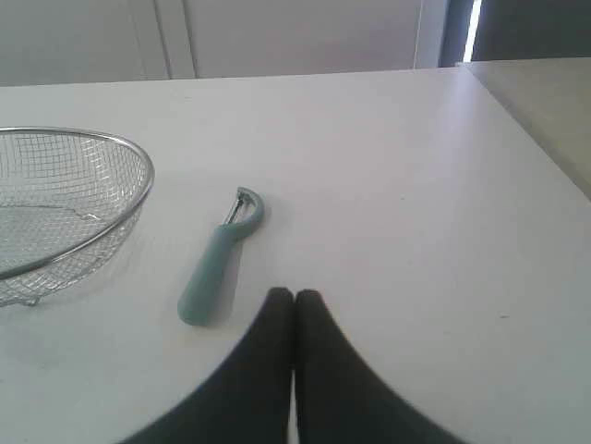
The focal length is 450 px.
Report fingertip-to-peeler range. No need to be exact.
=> roughly 241 mm
